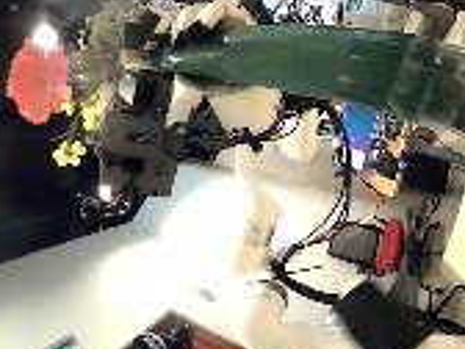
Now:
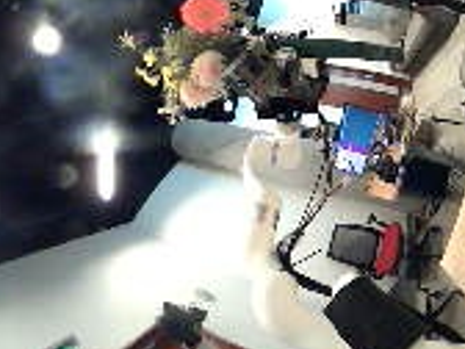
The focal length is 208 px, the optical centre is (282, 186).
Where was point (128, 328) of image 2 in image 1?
[127, 328]
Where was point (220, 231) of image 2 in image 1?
[219, 230]
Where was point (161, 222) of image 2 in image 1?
[162, 222]
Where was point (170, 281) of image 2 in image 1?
[169, 281]
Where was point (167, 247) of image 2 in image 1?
[167, 247]
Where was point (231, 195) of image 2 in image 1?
[231, 194]
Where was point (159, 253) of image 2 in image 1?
[159, 252]
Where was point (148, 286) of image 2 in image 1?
[147, 286]
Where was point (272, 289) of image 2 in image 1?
moved
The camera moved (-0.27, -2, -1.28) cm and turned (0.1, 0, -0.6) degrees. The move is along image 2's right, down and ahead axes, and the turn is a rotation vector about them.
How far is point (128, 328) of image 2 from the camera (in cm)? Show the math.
In image 1: (127, 328)
Lens distortion: too large to triangulate
Depth ≈ 114.9 cm
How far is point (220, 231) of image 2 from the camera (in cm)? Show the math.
In image 1: (219, 230)
Lens distortion: small
Corrected for the turn = (219, 230) rotated by (-0.1, 0, 0.6) degrees = (219, 230)
Parallax in x = 219 - 220 = -1 px, too small to triangulate
Depth ≈ 234.2 cm
